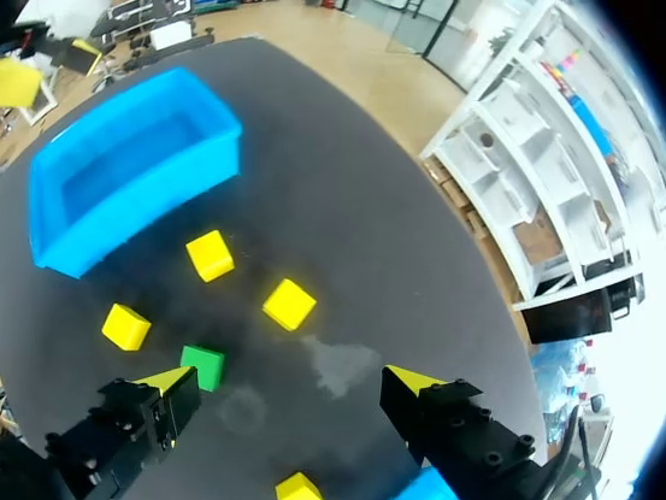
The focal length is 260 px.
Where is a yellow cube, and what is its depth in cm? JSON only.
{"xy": [289, 304], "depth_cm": 20.2}
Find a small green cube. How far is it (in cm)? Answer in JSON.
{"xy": [210, 362], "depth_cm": 18.1}
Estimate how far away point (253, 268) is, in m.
0.232
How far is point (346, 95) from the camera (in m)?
0.320
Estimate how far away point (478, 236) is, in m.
1.195
